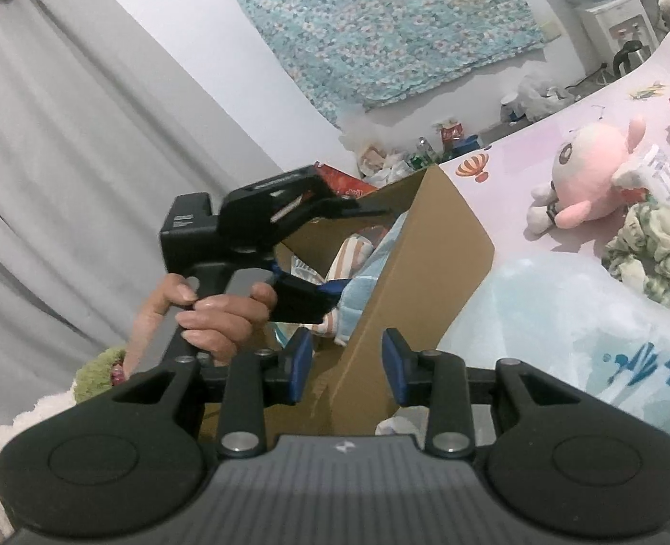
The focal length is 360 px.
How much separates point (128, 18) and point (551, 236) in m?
2.04

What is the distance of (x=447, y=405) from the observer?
0.231 ft

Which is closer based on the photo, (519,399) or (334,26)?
(519,399)

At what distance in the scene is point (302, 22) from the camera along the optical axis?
4.749 ft

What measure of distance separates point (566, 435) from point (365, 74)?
1802 mm

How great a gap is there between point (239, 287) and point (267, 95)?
5.179ft

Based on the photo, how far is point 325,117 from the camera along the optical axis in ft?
5.93

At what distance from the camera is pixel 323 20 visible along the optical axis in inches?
55.48

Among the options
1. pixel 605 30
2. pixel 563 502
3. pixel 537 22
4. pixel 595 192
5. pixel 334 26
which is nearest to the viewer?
pixel 563 502

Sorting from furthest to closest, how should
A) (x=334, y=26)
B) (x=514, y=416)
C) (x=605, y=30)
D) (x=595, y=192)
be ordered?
1. (x=334, y=26)
2. (x=605, y=30)
3. (x=595, y=192)
4. (x=514, y=416)

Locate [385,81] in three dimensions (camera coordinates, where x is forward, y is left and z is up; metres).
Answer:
(1.550, -0.240, 0.925)

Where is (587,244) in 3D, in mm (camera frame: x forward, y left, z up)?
(284, -245, 25)

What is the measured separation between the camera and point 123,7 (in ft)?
4.01

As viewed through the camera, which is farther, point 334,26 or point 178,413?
point 334,26

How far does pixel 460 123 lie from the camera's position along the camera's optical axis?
62.61 inches

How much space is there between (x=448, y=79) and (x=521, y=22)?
1.528 ft

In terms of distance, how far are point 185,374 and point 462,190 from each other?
547 mm

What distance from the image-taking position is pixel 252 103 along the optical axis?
4.814ft

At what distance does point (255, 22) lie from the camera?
4.969 feet

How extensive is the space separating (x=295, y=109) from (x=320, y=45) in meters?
0.36

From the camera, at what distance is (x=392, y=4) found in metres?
1.26

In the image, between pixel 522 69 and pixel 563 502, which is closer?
pixel 563 502

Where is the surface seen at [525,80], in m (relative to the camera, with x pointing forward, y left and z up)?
(1.294, -0.867, 0.868)
